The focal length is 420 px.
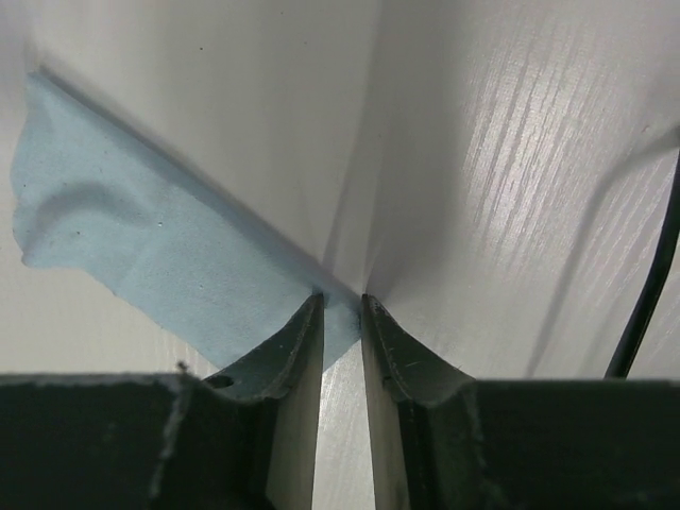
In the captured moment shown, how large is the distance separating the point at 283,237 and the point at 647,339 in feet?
0.42

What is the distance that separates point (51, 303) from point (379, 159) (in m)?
0.16

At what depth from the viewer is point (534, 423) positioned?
0.03m

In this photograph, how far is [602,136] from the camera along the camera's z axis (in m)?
0.11

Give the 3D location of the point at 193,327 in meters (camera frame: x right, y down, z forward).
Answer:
(-0.062, 0.031, 0.172)

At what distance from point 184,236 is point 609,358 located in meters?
0.16

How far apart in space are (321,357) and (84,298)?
0.11 meters

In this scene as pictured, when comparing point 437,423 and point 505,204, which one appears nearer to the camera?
point 437,423

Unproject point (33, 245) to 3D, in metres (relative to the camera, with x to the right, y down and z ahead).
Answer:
(-0.127, -0.004, 0.168)

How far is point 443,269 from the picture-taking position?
13.7 cm

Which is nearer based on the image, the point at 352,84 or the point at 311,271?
the point at 352,84

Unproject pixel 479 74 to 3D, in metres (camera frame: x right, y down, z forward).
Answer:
(0.037, -0.048, 0.109)

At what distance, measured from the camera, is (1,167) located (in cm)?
15.3

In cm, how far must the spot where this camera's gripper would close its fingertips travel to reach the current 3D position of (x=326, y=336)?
1.9

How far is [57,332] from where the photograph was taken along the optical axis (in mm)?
189

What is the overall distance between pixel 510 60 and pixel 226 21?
79 mm

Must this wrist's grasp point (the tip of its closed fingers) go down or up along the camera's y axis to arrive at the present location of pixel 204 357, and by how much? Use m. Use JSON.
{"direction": "down", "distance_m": 0.028}

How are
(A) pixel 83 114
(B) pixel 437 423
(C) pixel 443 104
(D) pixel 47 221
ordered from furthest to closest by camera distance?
(D) pixel 47 221 > (A) pixel 83 114 > (C) pixel 443 104 > (B) pixel 437 423

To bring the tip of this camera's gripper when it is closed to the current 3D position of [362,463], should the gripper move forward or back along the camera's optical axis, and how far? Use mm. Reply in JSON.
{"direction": "forward", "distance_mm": 40}

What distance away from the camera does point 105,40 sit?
125mm

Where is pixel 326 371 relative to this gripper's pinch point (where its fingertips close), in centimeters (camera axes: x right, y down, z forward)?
(-0.5, 3.1, 1.8)

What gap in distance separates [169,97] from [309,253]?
67 millimetres

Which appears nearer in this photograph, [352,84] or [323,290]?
[352,84]

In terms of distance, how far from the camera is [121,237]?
0.518 ft

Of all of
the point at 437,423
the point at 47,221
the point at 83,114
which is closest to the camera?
the point at 437,423

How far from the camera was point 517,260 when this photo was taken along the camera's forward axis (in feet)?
0.43

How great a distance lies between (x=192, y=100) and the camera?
0.13 m
